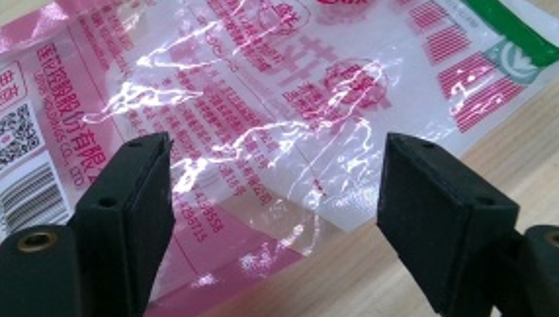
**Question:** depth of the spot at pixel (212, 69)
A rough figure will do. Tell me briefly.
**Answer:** 150 millimetres.

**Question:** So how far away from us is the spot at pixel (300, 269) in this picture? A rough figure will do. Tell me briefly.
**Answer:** It's roughly 142 millimetres from the lens.

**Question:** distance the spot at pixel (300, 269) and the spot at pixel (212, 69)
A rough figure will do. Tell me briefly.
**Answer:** Around 75 millimetres.

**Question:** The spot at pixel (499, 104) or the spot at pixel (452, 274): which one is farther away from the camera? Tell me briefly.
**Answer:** Probably the spot at pixel (499, 104).

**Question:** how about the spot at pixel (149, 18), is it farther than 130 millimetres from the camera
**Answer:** Yes

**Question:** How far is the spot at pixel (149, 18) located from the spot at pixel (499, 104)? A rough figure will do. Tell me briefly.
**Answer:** ~128 millimetres

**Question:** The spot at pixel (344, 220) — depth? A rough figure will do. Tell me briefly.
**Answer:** I'd say 125 millimetres.

